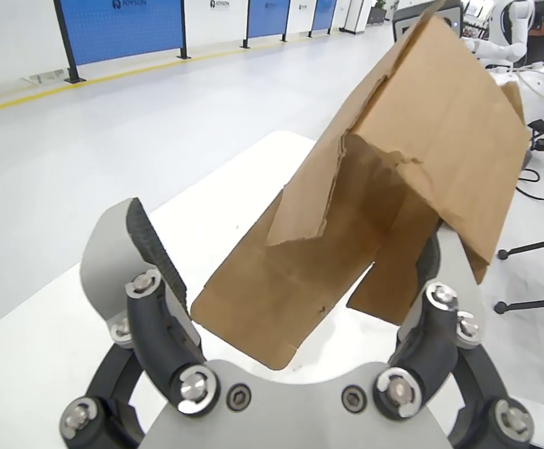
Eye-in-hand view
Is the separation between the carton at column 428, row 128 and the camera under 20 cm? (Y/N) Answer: Y
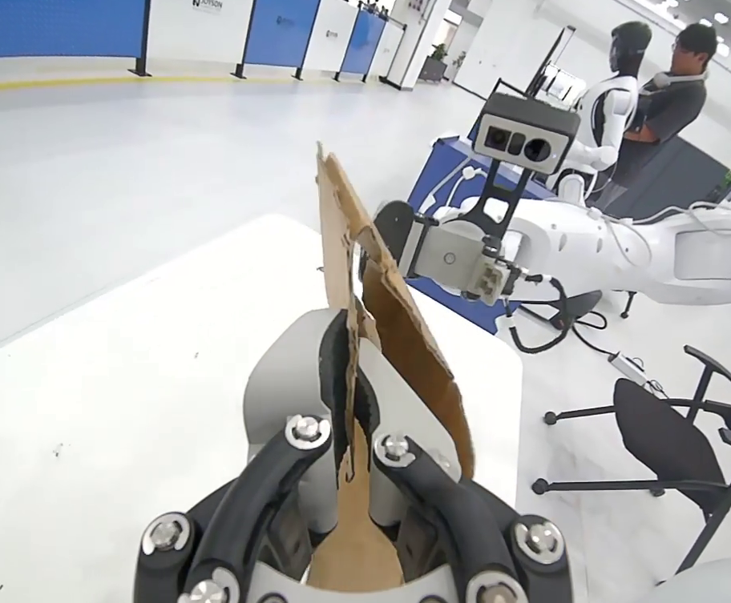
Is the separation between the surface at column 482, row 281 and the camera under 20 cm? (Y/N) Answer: N
